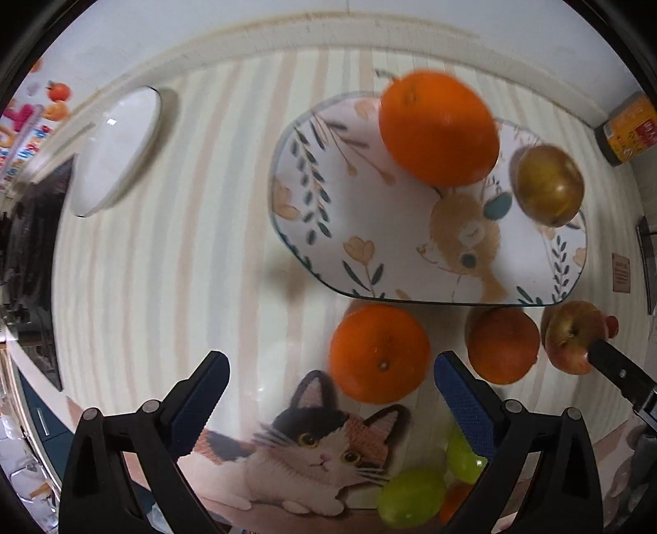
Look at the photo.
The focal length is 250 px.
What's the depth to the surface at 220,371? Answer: Around 9 cm.
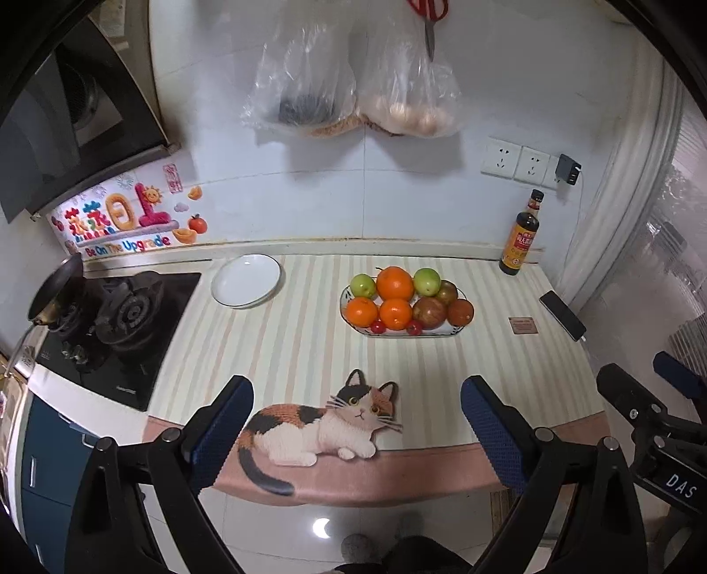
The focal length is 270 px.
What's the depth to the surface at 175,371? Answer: Around 46 cm.
